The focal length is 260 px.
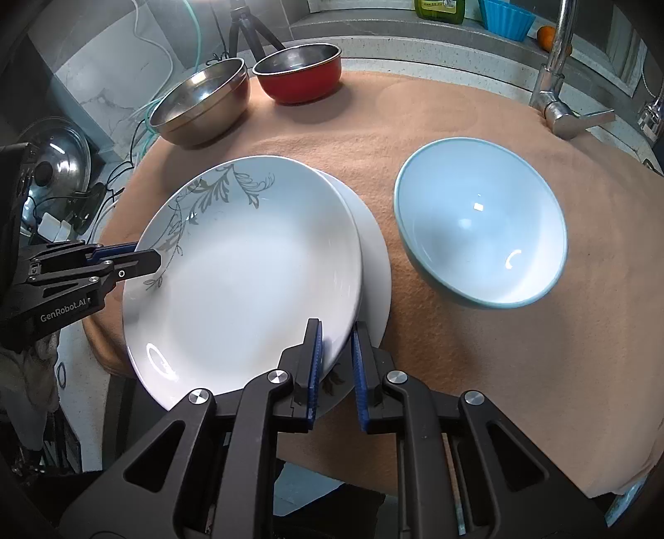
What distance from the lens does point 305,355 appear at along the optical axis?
0.298ft

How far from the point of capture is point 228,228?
183 millimetres

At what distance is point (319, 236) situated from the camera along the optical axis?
15.4 centimetres

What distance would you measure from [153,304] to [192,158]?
0.668 ft

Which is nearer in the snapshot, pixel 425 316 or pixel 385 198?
pixel 425 316

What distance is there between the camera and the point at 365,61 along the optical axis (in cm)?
36.1

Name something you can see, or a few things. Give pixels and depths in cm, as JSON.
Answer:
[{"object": "light blue bowl", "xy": [482, 224], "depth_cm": 15.6}]

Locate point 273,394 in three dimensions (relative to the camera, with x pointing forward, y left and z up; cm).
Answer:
(7.0, 1.9, -4.1)

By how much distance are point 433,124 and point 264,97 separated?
231 millimetres

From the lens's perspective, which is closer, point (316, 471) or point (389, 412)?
point (389, 412)

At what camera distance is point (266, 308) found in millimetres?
155

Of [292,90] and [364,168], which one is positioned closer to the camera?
[364,168]

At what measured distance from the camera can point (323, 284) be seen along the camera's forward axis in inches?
5.75

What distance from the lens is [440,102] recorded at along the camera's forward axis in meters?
0.234

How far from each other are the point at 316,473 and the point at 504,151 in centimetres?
25.4

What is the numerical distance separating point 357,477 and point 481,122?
1.115 feet

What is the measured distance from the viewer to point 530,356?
131 millimetres

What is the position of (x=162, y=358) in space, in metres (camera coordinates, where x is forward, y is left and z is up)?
(0.143, 0.121, -0.068)
